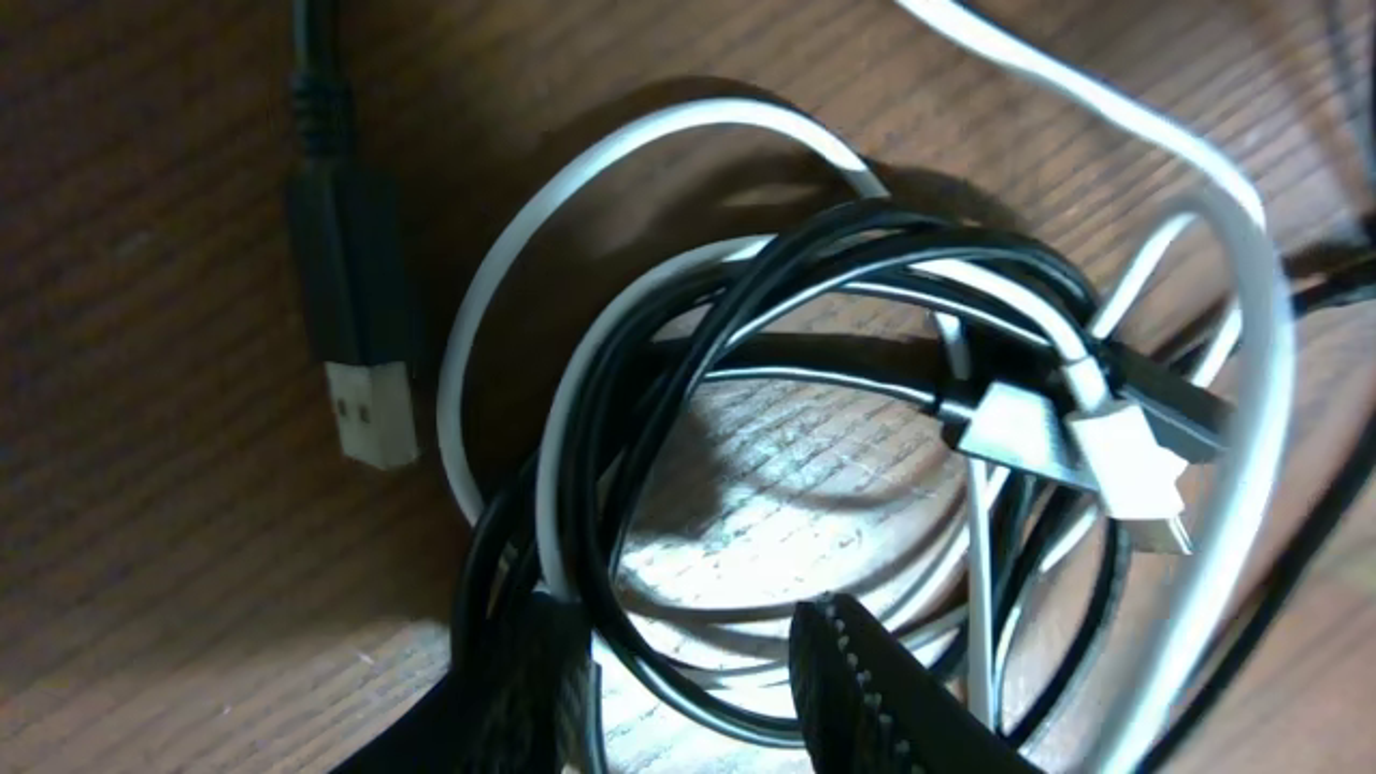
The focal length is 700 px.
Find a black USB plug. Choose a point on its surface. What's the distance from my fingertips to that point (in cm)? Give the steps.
Where the fingertips would meet: at (686, 635), depth ≈ 9.5 cm
Black USB plug: at (355, 323), depth ≈ 7.4 cm
Ahead = object depth − fingertip depth = 7.4 − 9.5 = -2.1 cm
Right of the fingertips ≈ -3.5 cm
Down from the fingertips ≈ -4.1 cm
Total distance = √(ahead² + right² + down²) = √((-2.1)² + (-3.5)² + (-4.1)²) = 5.8 cm
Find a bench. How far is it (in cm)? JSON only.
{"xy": [130, 259], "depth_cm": 7.8}
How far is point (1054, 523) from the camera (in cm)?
12.7
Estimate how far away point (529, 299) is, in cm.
9.3
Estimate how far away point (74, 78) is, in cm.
7.2
